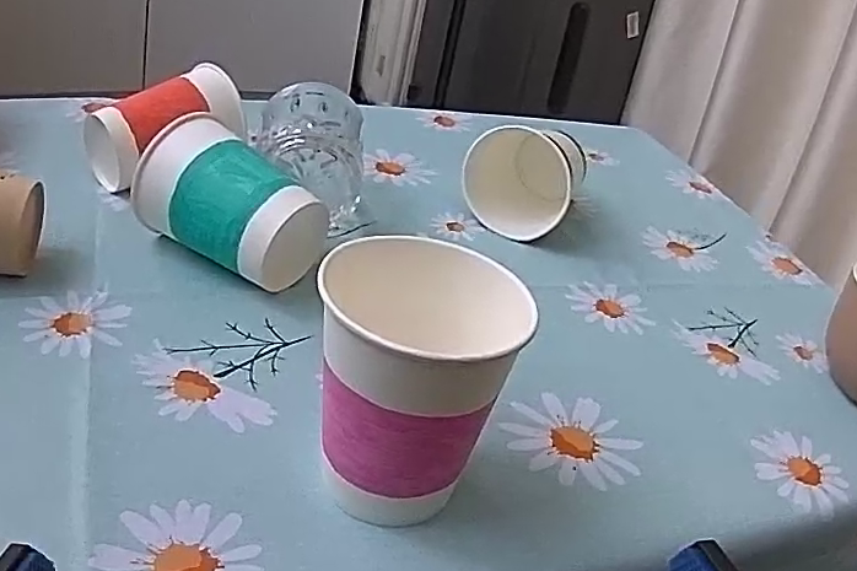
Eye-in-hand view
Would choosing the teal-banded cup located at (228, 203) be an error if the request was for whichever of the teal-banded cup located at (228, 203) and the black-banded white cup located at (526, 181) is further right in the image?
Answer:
Yes.
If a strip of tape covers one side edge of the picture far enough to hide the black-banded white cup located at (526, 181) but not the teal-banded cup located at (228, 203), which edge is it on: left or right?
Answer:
Right.
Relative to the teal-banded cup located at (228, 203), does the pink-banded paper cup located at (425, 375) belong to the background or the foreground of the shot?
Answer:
The foreground.
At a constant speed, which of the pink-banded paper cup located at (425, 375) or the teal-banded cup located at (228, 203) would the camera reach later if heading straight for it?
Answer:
The teal-banded cup.
